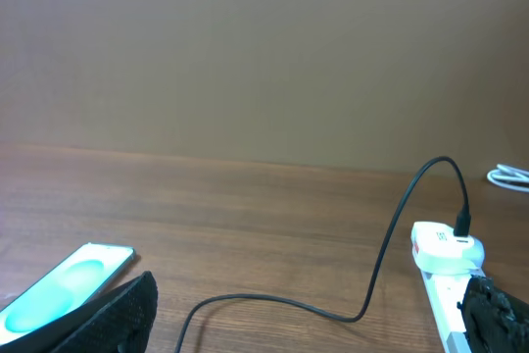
[INFO] the phone horizontal side vs hand: Left
[INFO] the phone forward separation from the gripper tips along the tool axis: 188 millimeters
